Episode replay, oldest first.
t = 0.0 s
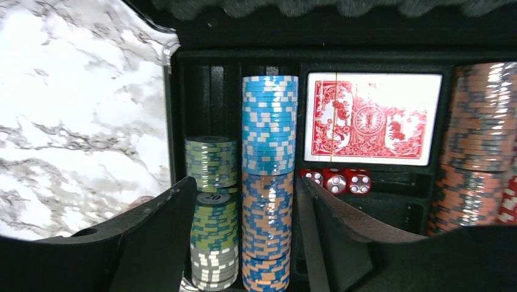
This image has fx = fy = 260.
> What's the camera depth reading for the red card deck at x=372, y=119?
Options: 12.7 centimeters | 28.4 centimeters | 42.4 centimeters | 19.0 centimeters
19.0 centimeters
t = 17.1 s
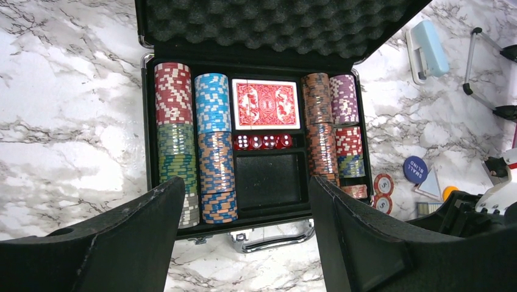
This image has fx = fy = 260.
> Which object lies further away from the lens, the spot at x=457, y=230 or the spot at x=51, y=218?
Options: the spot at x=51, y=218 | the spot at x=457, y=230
the spot at x=457, y=230
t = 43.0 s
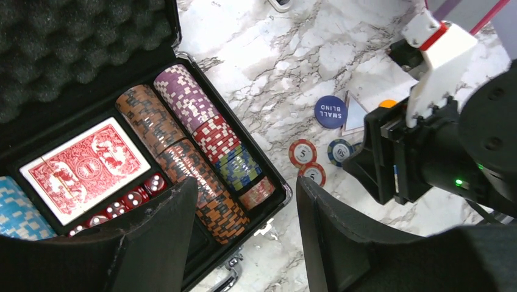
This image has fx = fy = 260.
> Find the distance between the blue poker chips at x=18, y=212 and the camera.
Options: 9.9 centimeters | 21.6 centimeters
21.6 centimeters
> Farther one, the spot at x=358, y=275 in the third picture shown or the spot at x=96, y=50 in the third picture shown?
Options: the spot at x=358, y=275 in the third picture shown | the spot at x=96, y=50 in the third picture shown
the spot at x=96, y=50 in the third picture shown
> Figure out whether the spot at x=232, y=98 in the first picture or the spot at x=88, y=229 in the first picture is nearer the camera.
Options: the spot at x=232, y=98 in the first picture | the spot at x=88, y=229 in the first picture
the spot at x=88, y=229 in the first picture
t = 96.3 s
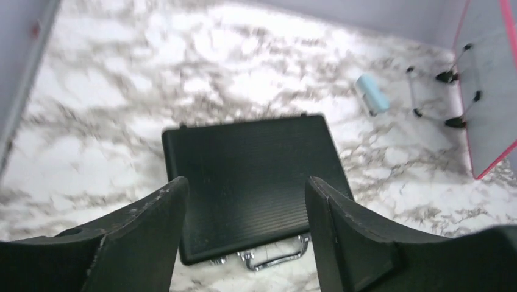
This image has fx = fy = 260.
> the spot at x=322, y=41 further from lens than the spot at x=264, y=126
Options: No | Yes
Yes
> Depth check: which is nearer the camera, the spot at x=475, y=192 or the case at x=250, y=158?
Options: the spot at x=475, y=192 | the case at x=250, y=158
the case at x=250, y=158
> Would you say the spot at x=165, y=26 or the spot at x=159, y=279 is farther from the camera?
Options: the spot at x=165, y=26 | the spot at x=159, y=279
the spot at x=165, y=26
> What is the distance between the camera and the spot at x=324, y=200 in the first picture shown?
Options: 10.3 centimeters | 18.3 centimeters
10.3 centimeters
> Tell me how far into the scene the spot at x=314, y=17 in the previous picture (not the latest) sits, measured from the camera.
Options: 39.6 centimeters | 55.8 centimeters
39.6 centimeters
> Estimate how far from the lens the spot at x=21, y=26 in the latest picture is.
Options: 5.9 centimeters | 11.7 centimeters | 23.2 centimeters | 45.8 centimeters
45.8 centimeters
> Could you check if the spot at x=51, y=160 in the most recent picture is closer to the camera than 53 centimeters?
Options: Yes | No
Yes
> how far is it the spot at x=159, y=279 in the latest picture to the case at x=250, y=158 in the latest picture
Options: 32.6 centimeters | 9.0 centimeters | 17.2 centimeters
32.6 centimeters
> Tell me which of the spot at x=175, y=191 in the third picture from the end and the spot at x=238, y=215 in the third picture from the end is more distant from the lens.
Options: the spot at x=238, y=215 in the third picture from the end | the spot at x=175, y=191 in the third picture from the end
the spot at x=238, y=215 in the third picture from the end
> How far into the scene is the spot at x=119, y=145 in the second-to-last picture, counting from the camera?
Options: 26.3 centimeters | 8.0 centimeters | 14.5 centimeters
26.3 centimeters
